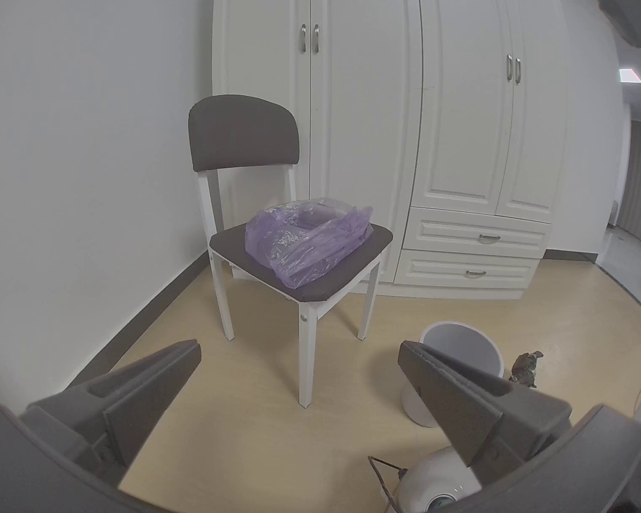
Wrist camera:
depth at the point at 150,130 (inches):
24.3
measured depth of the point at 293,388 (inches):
24.4
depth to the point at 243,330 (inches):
31.8
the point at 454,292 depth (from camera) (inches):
39.7
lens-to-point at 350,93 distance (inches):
25.4
